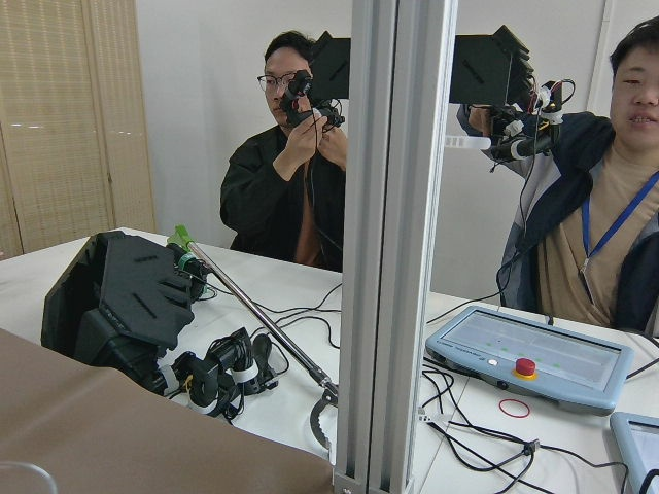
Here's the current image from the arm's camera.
| farther from camera (the point at (55, 101) vs the point at (290, 451)) | the point at (55, 101) |
| the point at (166, 331) observed depth | 72 cm |
| depth to the point at (269, 49) | 130 cm |
| the point at (41, 163) rearward offset from the point at (596, 351) | 105 cm |
